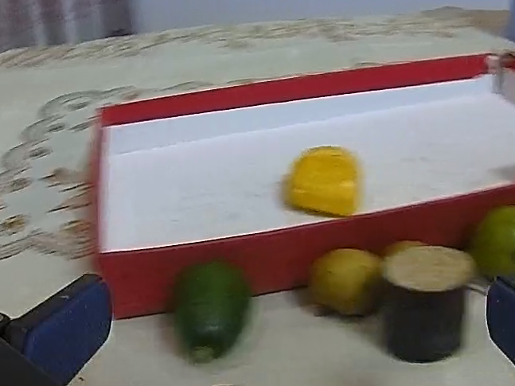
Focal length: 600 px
If you widened the canvas to add room next to the yellow fruit at (x=343, y=277) on the side away from the green fruit at (x=210, y=295), which edge would you extend, right or left?
right

Numbering them 1 and 2 from the right in this photo, which gets number 1, the green fruit at (x=210, y=295) or the yellow fruit at (x=343, y=277)?
the yellow fruit

